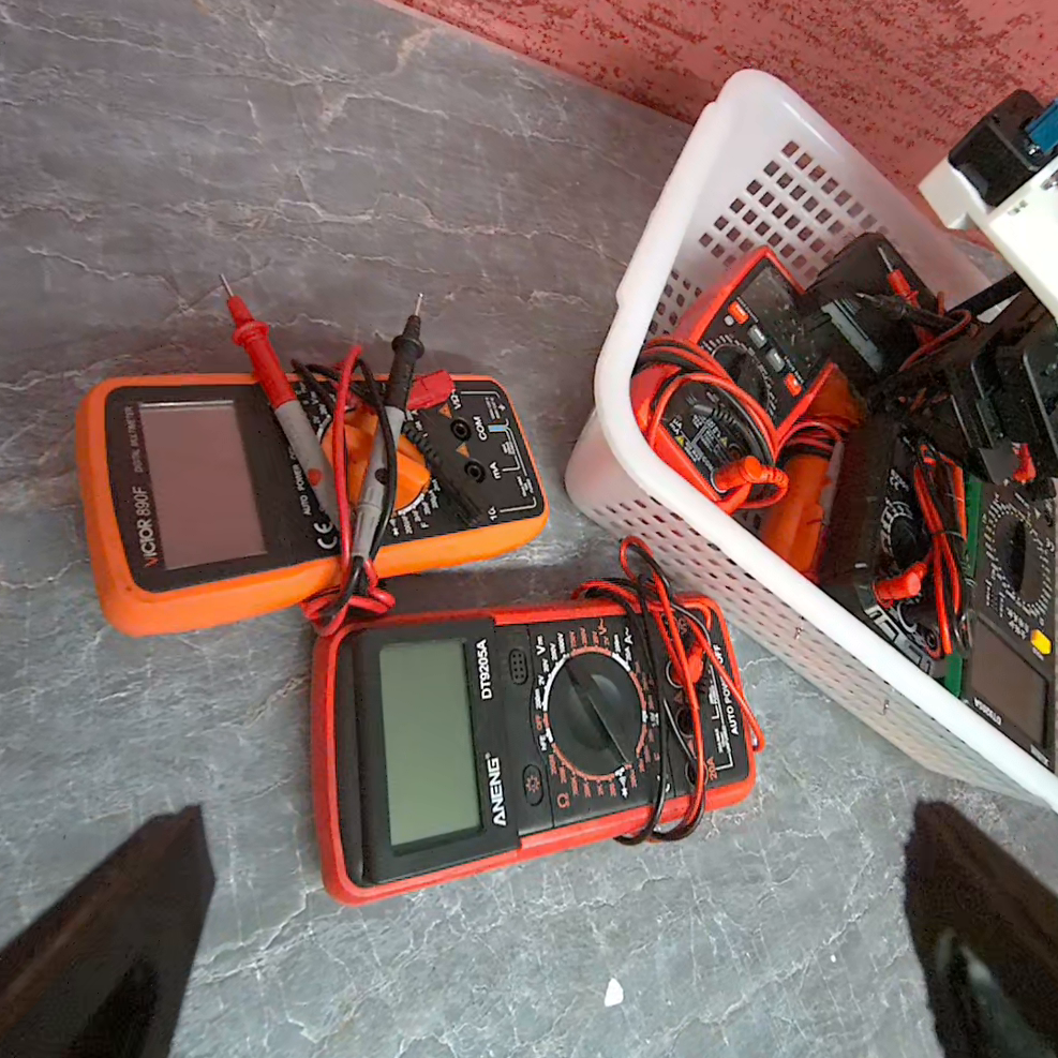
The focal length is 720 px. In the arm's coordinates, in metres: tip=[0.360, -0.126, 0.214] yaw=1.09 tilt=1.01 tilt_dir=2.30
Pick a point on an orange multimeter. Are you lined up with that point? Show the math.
Orange multimeter: at (211, 535)
Going straight down, the gripper lands at: (270, 823)
Offset right in the picture ≈ -0.039 m
Offset up in the picture ≈ 0.079 m
Picture right, in the arm's axes = (cos(yaw), sin(yaw)) = (cos(1.09), sin(1.09)) = (0.462, 0.887)
Picture up, in the arm's axes = (-sin(yaw), cos(yaw)) = (-0.887, 0.462)
Move = offset right · picture right + offset up · picture up = -0.039 · (0.462, 0.887) + 0.079 · (-0.887, 0.462) = (-0.088, 0.002) m
New position = tip + move = (0.360, -0.126) + (-0.088, 0.002) = (0.272, -0.124) m
Distance to move = √((-0.088)² + 0.002²) = 0.088 m
Lined up (within 0.02 m)? 0.088 ≥ 0.02, so no
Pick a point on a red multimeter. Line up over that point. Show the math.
Red multimeter: at (497, 727)
Going straight down, the gripper lands at: (270, 823)
Offset right in the picture ≈ 0.072 m
Offset up in the picture ≈ 0.029 m
Picture right, in the arm's axes = (cos(yaw), sin(yaw)) = (cos(1.09), sin(1.09)) = (0.462, 0.887)
Picture up, in the arm's axes = (-sin(yaw), cos(yaw)) = (-0.887, 0.462)
Move = offset right · picture right + offset up · picture up = 0.072 · (0.462, 0.887) + 0.029 · (-0.887, 0.462) = (0.008, 0.077) m
New position = tip + move = (0.360, -0.126) + (0.008, 0.077) = (0.368, -0.049) m
Distance to move = √(0.008² + 0.077²) = 0.077 m
Lined up before moving (within 0.02 m)? 0.077 ≥ 0.02, so no
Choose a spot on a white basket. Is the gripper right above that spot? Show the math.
White basket: at (769, 182)
Going straight down, the gripper lands at: (270, 823)
Offset right in the picture ≈ 0.216 m
Offset up in the picture ≈ 0.312 m
Picture right, in the arm's axes = (cos(yaw), sin(yaw)) = (cos(1.09), sin(1.09)) = (0.462, 0.887)
Picture up, in the arm's axes = (-sin(yaw), cos(yaw)) = (-0.887, 0.462)
Move = offset right · picture right + offset up · picture up = 0.216 · (0.462, 0.887) + 0.312 · (-0.887, 0.462) = (-0.177, 0.336) m
New position = tip + move = (0.360, -0.126) + (-0.177, 0.336) = (0.183, 0.210) m
Distance to move = √((-0.177)² + 0.336²) = 0.380 m
Lined up (within 0.02 m)? 0.380 ≥ 0.02, so no
